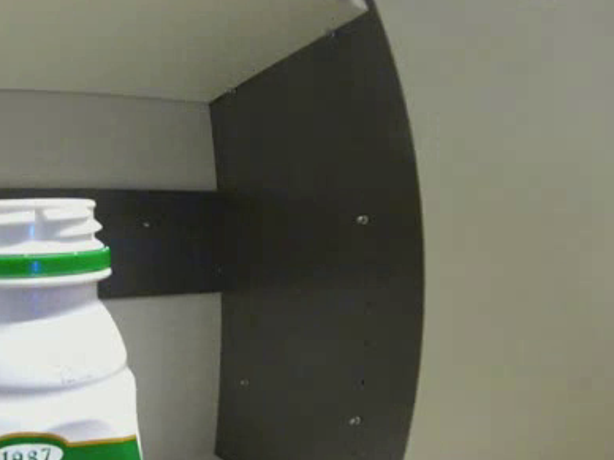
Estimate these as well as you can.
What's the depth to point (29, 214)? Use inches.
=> ~3.5in
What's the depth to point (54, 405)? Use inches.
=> ~3.3in
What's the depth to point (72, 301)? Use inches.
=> ~3.8in
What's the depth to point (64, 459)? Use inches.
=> ~3.3in
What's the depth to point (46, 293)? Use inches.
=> ~3.6in
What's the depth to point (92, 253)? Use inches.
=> ~3.9in
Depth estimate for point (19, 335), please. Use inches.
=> ~3.4in
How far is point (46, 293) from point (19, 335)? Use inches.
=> ~0.5in
